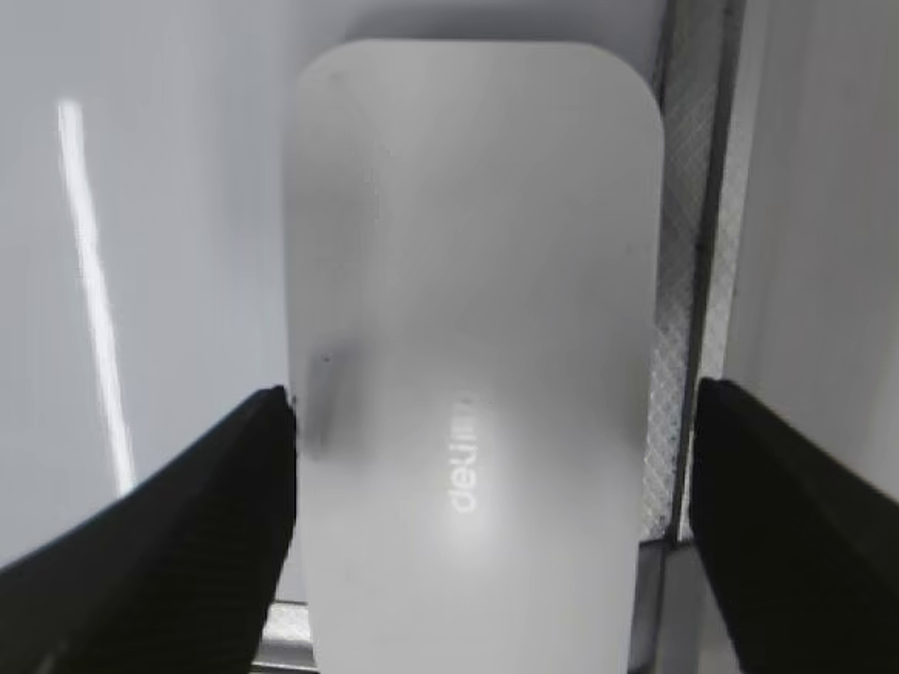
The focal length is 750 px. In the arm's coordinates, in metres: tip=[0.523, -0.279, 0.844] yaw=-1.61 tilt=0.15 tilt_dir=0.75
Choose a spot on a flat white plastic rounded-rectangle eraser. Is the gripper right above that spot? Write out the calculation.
Flat white plastic rounded-rectangle eraser: pixel (471, 321)
Going straight down, the gripper lands at: (492, 418)
Error right in the image ≈ -0.004 m
Error up in the image ≈ 0.017 m
Image right, in the arm's axes = (cos(yaw), sin(yaw)) = (cos(-1.61), sin(-1.61)) = (-0.039, -0.999)
Image up, in the arm's axes = (-sin(yaw), cos(yaw)) = (0.999, -0.039)
Move = error right × image right + error up × image up = -0.004 × (-0.039, -0.999) + 0.017 × (0.999, -0.039) = (0.017, 0.003) m
New position = tip + move = (0.523, -0.279) + (0.017, 0.003) = (0.540, -0.276) m
Distance to move = √(0.017² + 0.003²) = 0.017 m
Lined up (within 0.02 m)? 0.017 < 0.02, so yes
